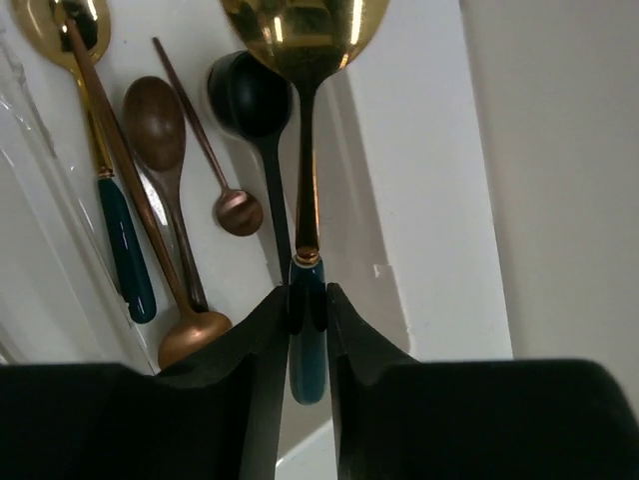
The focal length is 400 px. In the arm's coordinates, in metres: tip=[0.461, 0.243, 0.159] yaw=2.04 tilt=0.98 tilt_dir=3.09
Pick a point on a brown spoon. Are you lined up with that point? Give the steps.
Brown spoon: pixel (154, 119)
Spot straight below the gripper: (198, 264)
Gap right in the image: about -0.028 m
Gap up in the image: about 0.082 m
Image right, in the arm's axes = (cos(yaw), sin(yaw)) = (cos(2.04), sin(2.04)) = (-0.452, 0.892)
Image up, in the arm's axes = (-sin(yaw), cos(yaw)) = (-0.892, -0.452)
Move = gap right * image right + gap up * image up = -0.028 * (-0.452, 0.892) + 0.082 * (-0.892, -0.452) = (-0.060, -0.062) m
New position = tip + move = (0.461, 0.243) + (-0.060, -0.062) = (0.401, 0.181) m
Length of the move = sqrt((-0.060)^2 + (-0.062)^2) = 0.086 m
Lined up (within 0.02 m)? 0.086 >= 0.02, so no
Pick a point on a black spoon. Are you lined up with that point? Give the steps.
Black spoon: pixel (250, 97)
Spot straight below the gripper: (198, 264)
Gap right in the image: about 0.013 m
Gap up in the image: about 0.092 m
Image right, in the arm's axes = (cos(yaw), sin(yaw)) = (cos(2.04), sin(2.04)) = (-0.452, 0.892)
Image up, in the arm's axes = (-sin(yaw), cos(yaw)) = (-0.892, -0.452)
Move = gap right * image right + gap up * image up = 0.013 * (-0.452, 0.892) + 0.092 * (-0.892, -0.452) = (-0.088, -0.030) m
New position = tip + move = (0.461, 0.243) + (-0.088, -0.030) = (0.373, 0.213) m
Length of the move = sqrt((-0.088)^2 + (-0.030)^2) = 0.093 m
Lined up (within 0.02 m)? 0.093 >= 0.02, so no
